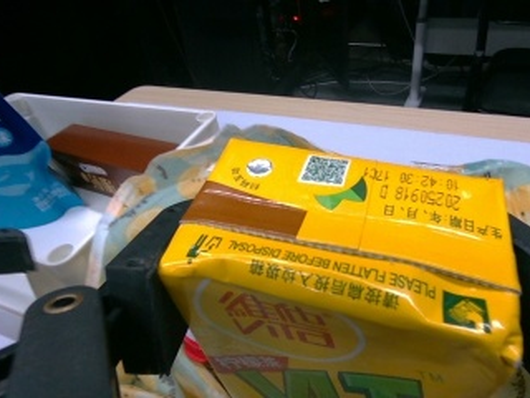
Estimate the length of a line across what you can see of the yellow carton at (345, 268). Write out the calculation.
Physical size ≈ 6.5 cm
Edges: (159, 268), (514, 268)
Apparent size = 514 - 159 = 355 px
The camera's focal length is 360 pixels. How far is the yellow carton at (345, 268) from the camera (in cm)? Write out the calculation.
Distance = focal length × physical size / apparent size = 360 × 6.5 / 355 = 6.6 cm
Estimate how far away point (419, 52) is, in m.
1.555
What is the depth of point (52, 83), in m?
1.311
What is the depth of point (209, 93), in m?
0.605
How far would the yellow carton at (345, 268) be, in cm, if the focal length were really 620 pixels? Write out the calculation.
Distance = focal length × physical size / apparent size = 620 × 6.5 / 355 = 11.4 cm
